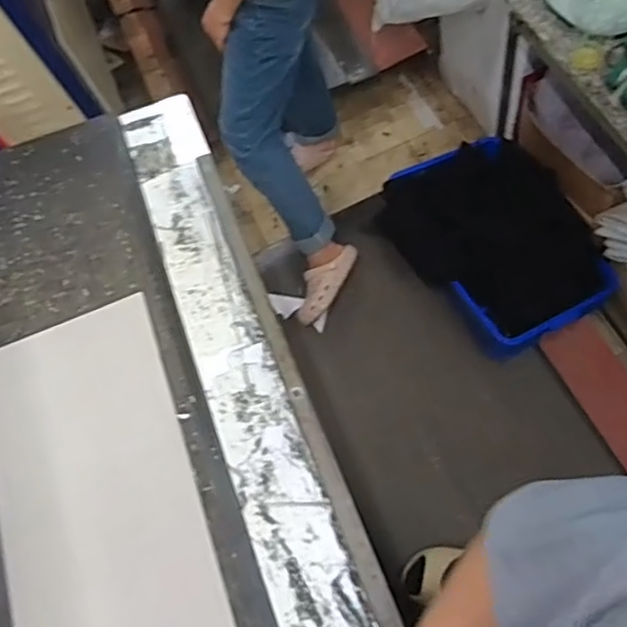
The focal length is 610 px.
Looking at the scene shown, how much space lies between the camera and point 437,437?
1532 mm

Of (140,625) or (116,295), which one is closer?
(140,625)

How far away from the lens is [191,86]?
2.23 m

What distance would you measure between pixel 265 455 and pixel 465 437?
86.5cm

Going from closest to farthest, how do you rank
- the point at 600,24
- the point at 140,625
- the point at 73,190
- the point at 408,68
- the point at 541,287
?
the point at 140,625 < the point at 73,190 < the point at 600,24 < the point at 541,287 < the point at 408,68

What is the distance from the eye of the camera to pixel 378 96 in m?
2.22

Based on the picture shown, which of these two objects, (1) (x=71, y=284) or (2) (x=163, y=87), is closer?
(1) (x=71, y=284)

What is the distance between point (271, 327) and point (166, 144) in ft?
1.29

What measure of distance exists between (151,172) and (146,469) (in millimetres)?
468

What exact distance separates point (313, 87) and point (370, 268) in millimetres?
666

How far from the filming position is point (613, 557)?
0.28 m

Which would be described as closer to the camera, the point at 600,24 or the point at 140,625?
the point at 140,625

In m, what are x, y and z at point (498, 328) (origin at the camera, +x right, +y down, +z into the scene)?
(0.481, 0.037, 1.551)

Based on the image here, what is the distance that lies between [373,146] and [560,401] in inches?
43.43

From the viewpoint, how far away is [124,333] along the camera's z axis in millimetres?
823

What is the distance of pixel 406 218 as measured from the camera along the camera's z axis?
1673 mm

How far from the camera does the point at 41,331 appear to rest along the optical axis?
856mm

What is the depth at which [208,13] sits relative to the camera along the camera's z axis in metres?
1.37

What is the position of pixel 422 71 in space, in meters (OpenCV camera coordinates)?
(0.425, -0.946, 2.275)

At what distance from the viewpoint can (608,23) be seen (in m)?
1.12

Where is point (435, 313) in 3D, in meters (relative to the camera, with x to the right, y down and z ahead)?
(0.330, -0.003, 1.628)

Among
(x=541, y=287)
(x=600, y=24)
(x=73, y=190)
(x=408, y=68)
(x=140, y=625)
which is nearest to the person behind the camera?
(x=140, y=625)

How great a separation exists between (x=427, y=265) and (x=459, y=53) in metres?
0.79
